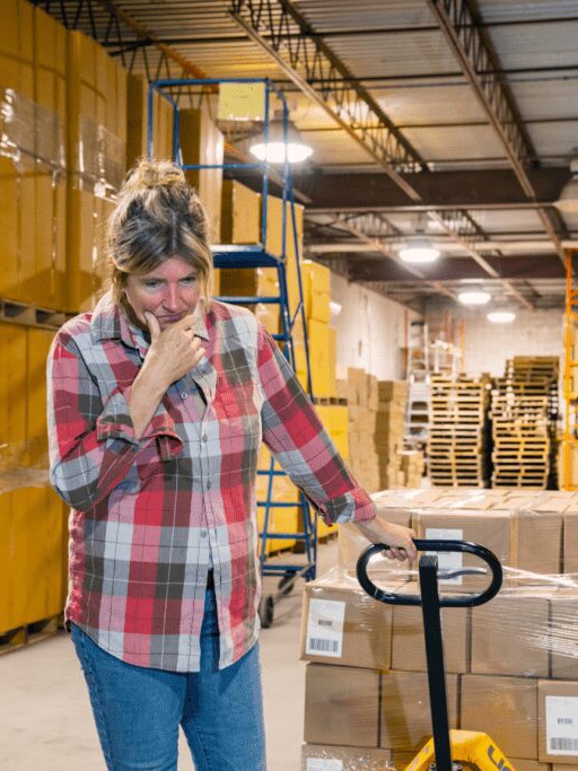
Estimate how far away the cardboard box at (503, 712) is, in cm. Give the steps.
Endpoints: (510, 677), (510, 758)
Physical size: about 24.4 cm
Size in the image = 758 - 677 = 81 px
Focal length: about 1060 px
Distance from the camera = focal length * physical size / size in the image = 1060 * 24.4 / 81 = 319.3 cm
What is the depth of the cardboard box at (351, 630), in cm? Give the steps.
Endpoints: (300, 626), (392, 625)
Physical size: about 28.6 cm
Size in the image = sqrt((392 - 300)^2 + (626 - 625)^2) = 92 px
Distance from the camera = focal length * physical size / size in the image = 1060 * 28.6 / 92 = 329.5 cm
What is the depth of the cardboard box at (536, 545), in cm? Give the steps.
Endpoints: (540, 509), (540, 573)
Physical size: about 21.0 cm
Size in the image = 573 - 509 = 64 px
Distance from the camera = focal length * physical size / size in the image = 1060 * 21.0 / 64 = 347.8 cm
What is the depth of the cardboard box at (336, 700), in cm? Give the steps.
Endpoints: (340, 666), (340, 746)
Physical size: about 25.0 cm
Size in the image = 746 - 666 = 80 px
Distance from the camera = focal length * physical size / size in the image = 1060 * 25.0 / 80 = 331.2 cm
